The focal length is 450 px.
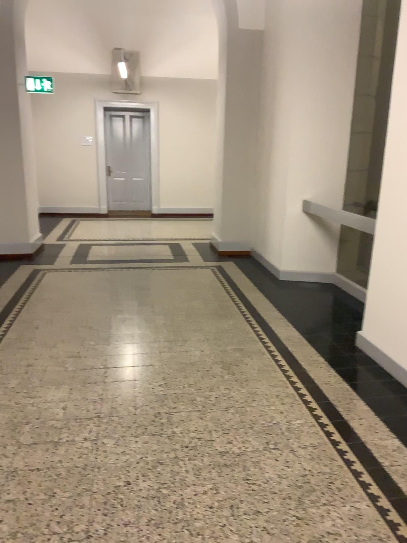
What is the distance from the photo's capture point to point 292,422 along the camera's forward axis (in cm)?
256

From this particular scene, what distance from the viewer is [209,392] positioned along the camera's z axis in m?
2.86

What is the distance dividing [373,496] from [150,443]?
109 centimetres

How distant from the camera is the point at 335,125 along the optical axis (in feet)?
16.1

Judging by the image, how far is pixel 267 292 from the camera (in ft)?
16.2

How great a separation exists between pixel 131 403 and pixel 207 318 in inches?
60.4

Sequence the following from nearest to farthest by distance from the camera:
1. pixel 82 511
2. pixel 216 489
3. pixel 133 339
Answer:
1. pixel 82 511
2. pixel 216 489
3. pixel 133 339

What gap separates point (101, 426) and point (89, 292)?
93.6 inches

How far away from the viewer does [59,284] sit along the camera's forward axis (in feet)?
16.2

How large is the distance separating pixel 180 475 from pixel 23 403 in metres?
1.11

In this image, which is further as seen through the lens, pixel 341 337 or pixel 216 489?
pixel 341 337

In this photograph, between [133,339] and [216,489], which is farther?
[133,339]

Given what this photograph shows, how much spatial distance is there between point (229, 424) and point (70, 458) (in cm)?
86

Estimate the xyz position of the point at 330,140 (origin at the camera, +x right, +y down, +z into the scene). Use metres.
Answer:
(1.41, -1.38, 4.97)

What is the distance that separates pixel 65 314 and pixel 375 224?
2722 mm

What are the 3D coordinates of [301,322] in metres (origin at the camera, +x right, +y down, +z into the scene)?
(0.88, 0.51, 4.07)

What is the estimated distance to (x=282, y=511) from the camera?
1.94m

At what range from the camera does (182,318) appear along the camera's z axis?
13.5 ft

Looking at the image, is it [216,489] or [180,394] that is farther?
[180,394]

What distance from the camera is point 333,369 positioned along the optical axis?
3.18 m

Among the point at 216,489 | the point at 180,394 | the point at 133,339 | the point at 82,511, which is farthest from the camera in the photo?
the point at 133,339

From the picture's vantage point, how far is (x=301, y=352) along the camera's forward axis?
11.3 ft

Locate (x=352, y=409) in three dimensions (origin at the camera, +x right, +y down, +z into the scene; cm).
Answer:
(89, 86, 270)
